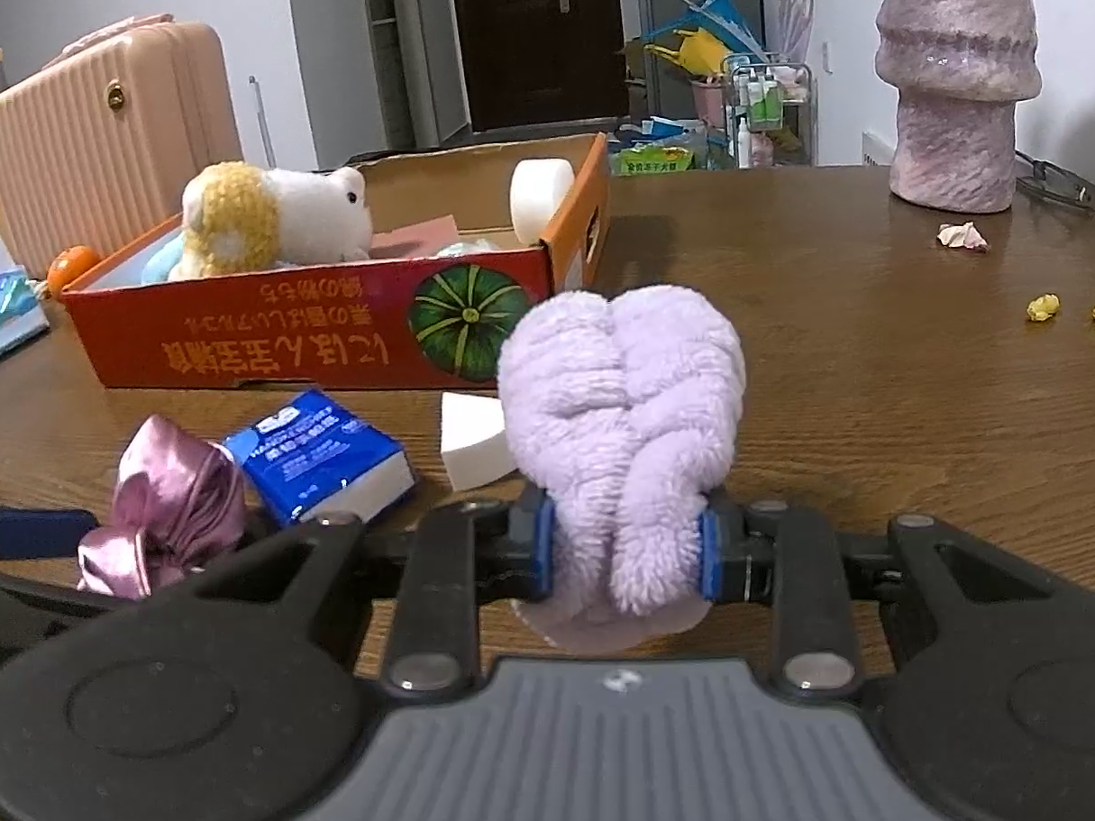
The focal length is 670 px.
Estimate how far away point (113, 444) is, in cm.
28.9
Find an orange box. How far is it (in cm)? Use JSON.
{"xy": [424, 323], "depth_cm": 29.9}
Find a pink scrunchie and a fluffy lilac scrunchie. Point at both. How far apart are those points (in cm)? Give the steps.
Pink scrunchie: at (179, 510), depth ≈ 18.9 cm
Fluffy lilac scrunchie: at (620, 396), depth ≈ 13.0 cm
Offset across the image ≈ 16.2 cm
Depth offset = 18.9 - 13.0 = 5.9 cm
Total distance = sqrt(offset across the image^2 + depth offset^2) = sqrt(16.2^2 + 5.9^2) = 17.2 cm
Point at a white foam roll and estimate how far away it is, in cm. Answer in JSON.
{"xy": [540, 181], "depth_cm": 44.8}
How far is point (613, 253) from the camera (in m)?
0.457
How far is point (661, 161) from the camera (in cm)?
268.6
